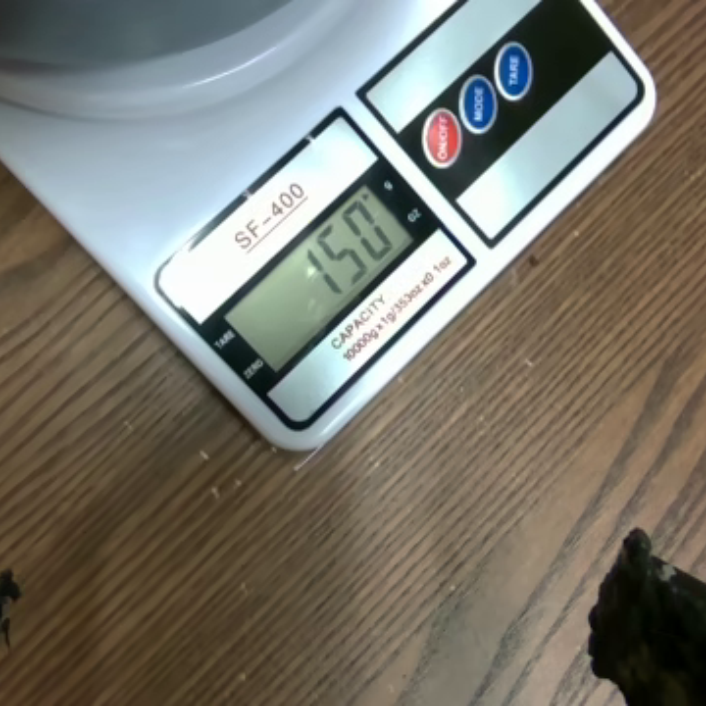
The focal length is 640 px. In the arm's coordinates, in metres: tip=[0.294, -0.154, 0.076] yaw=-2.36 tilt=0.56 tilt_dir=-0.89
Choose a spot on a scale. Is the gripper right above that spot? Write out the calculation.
Scale: at (171, 197)
Spot straight below the gripper: (288, 504)
Offset right in the image ≈ -0.031 m
Offset up in the image ≈ 0.079 m
Image right, in the arm's axes = (cos(yaw), sin(yaw)) = (cos(-2.36), sin(-2.36)) = (-0.710, -0.704)
Image up, in the arm's axes = (-sin(yaw), cos(yaw)) = (0.704, -0.710)
Move = offset right × image right + offset up × image up = -0.031 × (-0.710, -0.704) + 0.079 × (0.704, -0.710) = (0.078, -0.034) m
New position = tip + move = (0.294, -0.154) + (0.078, -0.034) = (0.372, -0.188) m
Length of the move = √(0.078² + (-0.034)²) = 0.085 m
Lined up (within 0.02 m)? 0.085 ≥ 0.02, so no
